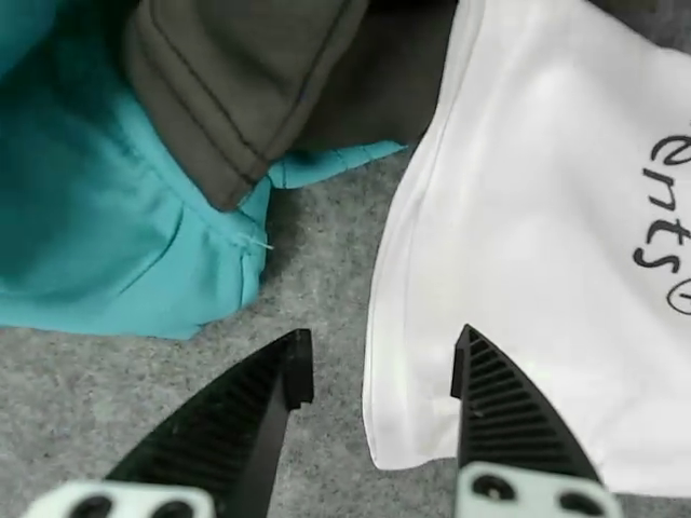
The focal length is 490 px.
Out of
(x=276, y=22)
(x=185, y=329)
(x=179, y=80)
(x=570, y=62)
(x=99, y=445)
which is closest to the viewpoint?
(x=276, y=22)

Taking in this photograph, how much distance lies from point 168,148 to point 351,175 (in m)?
0.057

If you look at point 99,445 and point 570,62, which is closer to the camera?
point 570,62

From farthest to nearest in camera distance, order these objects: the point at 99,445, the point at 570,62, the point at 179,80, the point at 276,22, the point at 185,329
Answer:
1. the point at 99,445
2. the point at 185,329
3. the point at 570,62
4. the point at 179,80
5. the point at 276,22

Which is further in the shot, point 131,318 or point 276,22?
point 131,318

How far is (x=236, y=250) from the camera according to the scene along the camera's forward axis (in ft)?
0.433

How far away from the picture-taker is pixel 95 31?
0.115 m

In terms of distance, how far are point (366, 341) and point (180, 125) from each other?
0.088 meters

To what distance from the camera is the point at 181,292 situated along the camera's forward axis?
133 millimetres

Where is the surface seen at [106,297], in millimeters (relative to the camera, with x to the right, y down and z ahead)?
(-59, 11, 128)

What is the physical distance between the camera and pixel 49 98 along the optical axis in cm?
11.6

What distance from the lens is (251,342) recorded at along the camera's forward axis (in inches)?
6.38

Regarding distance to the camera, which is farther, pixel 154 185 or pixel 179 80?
pixel 154 185

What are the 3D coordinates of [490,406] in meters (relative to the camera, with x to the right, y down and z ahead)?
(0.030, 0.029, 0.096)

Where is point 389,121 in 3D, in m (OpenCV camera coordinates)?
(0.013, -0.032, 0.119)

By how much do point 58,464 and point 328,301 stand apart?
116 mm

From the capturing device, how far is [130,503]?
0.227 ft

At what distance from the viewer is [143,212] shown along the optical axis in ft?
0.417

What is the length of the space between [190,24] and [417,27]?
0.166 ft

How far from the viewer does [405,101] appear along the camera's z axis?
11.7cm

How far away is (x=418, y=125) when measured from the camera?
12.3cm

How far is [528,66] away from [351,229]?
0.211 feet

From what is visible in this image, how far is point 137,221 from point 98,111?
28 mm
